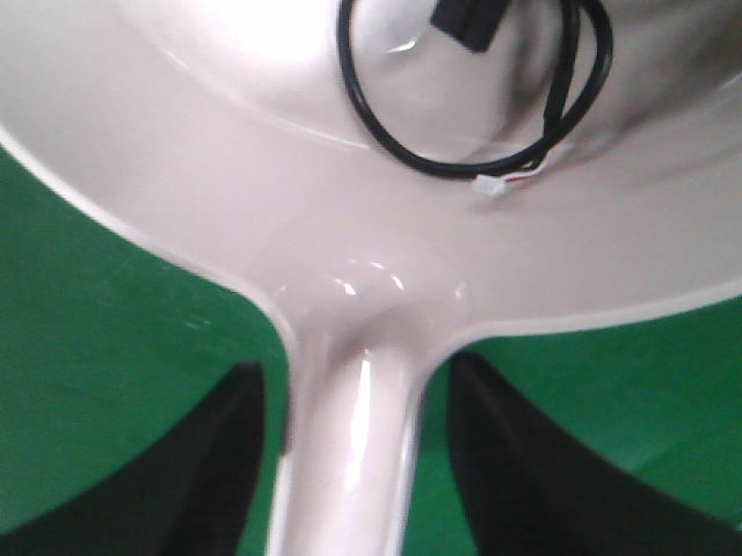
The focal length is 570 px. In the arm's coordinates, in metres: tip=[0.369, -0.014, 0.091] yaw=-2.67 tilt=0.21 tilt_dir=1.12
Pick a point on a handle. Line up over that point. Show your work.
Handle: pixel (349, 453)
Spot straight below the gripper: (355, 396)
Error right in the image ≈ 0.000 m
Error up in the image ≈ -0.009 m
Image right, in the arm's axes = (cos(yaw), sin(yaw)) = (cos(-2.67), sin(-2.67)) = (-0.891, -0.454)
Image up, in the arm's axes = (-sin(yaw), cos(yaw)) = (0.454, -0.891)
Move = error right × image right + error up × image up = 0.000 × (-0.891, -0.454) + (-0.009) × (0.454, -0.891) = (-0.004, 0.008) m
Goal = tip + move = (0.369, -0.014) + (-0.004, 0.008) = (0.365, -0.006) m
Length of the move = √((-0.004)² + 0.008²) = 0.009 m
Lined up before moving (within 0.02 m)? 0.009 < 0.02, so yes
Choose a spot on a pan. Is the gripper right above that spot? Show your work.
Pan: pixel (233, 174)
Spot straight below the gripper: (355, 396)
Error right in the image ≈ -0.034 m
Error up in the image ≈ 0.034 m
Image right, in the arm's axes = (cos(yaw), sin(yaw)) = (cos(-2.67), sin(-2.67)) = (-0.891, -0.454)
Image up, in the arm's axes = (-sin(yaw), cos(yaw)) = (0.454, -0.891)
Move = error right × image right + error up × image up = -0.034 × (-0.891, -0.454) + 0.034 × (0.454, -0.891) = (0.046, -0.015) m
Goal = tip + move = (0.369, -0.014) + (0.046, -0.015) = (0.415, -0.029) m
Length of the move = √(0.046² + (-0.015)²) = 0.048 m
Lined up (within 0.02 m)? 0.048 ≥ 0.02, so no
